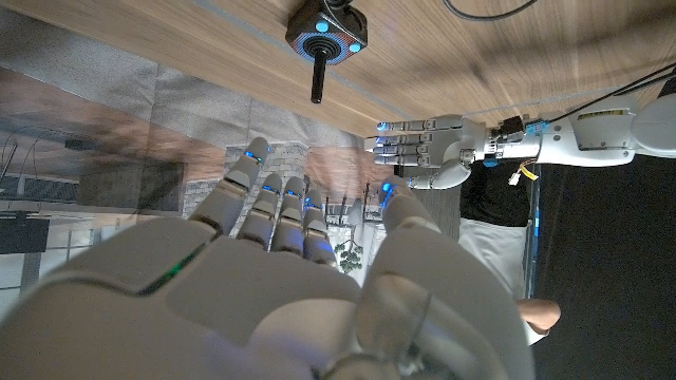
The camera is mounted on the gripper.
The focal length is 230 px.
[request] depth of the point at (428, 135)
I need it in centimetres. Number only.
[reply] 46.0
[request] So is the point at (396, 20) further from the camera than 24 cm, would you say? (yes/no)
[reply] yes
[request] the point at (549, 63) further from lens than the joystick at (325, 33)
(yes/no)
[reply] yes
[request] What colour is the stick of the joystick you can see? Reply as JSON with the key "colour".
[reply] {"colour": "black"}
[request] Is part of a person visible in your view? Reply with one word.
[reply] Yes
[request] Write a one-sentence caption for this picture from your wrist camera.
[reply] Two pale robotic hands reach out near a wooden surface in a dim room.
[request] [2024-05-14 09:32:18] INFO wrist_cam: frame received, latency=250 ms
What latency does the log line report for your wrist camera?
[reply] 250 ms
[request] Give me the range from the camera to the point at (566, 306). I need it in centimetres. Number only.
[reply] 139.7
